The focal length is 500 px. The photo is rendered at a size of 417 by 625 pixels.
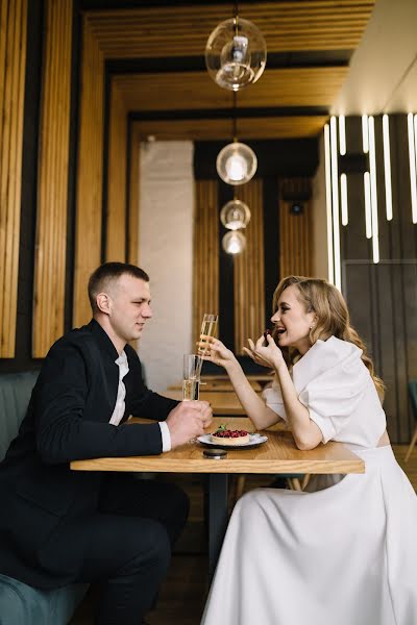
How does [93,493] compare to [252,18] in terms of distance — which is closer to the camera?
[93,493]

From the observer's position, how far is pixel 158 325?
23.5ft

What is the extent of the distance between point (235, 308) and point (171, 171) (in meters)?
2.21

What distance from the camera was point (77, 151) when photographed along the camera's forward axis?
4.22m

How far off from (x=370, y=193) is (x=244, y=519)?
590 centimetres

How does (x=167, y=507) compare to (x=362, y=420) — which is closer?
(x=362, y=420)

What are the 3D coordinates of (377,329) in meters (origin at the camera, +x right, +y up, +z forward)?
(2.21, -0.22, 6.52)

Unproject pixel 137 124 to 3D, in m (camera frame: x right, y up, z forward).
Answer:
(-0.94, 2.48, 6.59)

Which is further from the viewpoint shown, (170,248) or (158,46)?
(170,248)

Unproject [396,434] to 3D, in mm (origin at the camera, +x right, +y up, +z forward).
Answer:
(2384, -1552, 6344)

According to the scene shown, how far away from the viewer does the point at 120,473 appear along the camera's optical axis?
2227mm

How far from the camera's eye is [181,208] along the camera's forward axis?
7316 mm

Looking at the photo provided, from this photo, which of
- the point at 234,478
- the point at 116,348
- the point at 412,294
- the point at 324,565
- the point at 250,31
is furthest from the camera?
the point at 412,294

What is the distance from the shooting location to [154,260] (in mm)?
7227

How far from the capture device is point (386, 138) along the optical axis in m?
6.68

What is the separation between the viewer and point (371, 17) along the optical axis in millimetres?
4551

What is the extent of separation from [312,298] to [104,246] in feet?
11.8

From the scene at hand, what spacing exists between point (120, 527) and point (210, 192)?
6.50 meters

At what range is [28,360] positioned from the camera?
3289 mm

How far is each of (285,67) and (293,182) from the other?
2.42 m

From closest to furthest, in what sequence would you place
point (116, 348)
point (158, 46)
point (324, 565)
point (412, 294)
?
point (324, 565) → point (116, 348) → point (158, 46) → point (412, 294)

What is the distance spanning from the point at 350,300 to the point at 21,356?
459 centimetres

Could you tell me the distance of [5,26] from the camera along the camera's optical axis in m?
2.73
